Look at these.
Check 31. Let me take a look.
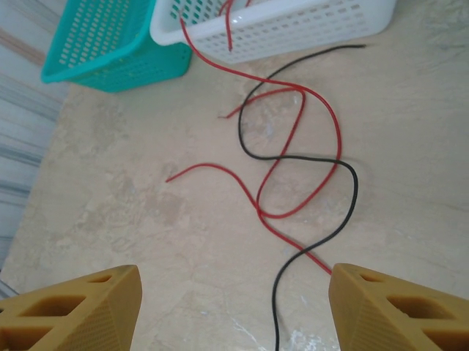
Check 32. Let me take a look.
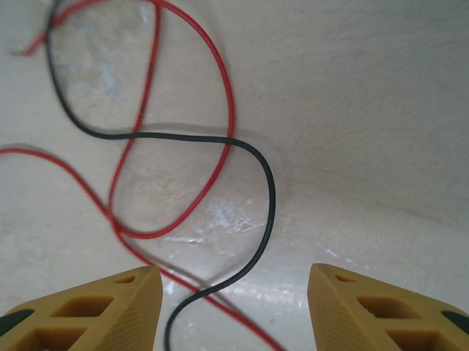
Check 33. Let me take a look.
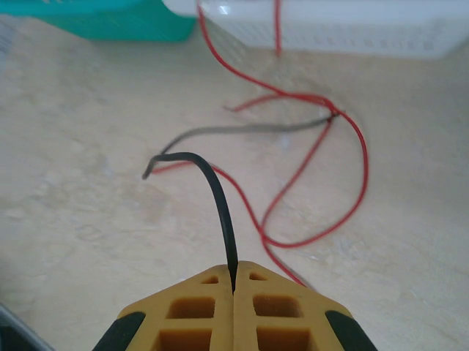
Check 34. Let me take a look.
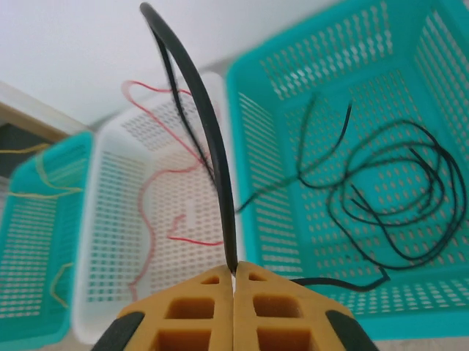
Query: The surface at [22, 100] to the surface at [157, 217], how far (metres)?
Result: 0.395 m
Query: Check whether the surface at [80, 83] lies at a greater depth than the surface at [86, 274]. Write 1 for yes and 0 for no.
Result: 1
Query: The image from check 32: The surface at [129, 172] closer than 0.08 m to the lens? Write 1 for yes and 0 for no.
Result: 0
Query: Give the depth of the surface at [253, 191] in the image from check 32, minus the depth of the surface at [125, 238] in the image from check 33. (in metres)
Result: -0.172 m
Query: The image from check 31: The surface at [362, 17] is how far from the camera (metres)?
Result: 0.247 m
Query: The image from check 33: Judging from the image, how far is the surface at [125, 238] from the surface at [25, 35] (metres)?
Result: 0.436 m
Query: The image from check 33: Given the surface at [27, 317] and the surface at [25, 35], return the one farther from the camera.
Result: the surface at [25, 35]
